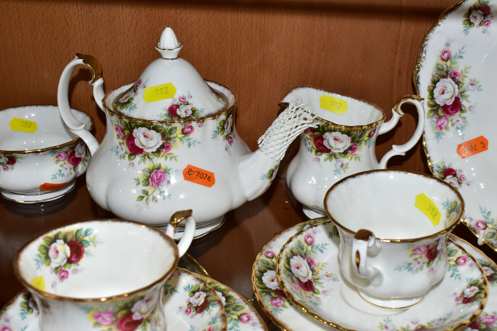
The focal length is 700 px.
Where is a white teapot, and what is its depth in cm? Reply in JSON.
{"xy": [174, 142], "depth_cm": 67.6}
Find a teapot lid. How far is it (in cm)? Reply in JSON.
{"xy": [170, 88], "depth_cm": 69.0}
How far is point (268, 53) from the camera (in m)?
0.802
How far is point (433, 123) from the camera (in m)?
0.760
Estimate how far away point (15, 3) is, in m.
0.825
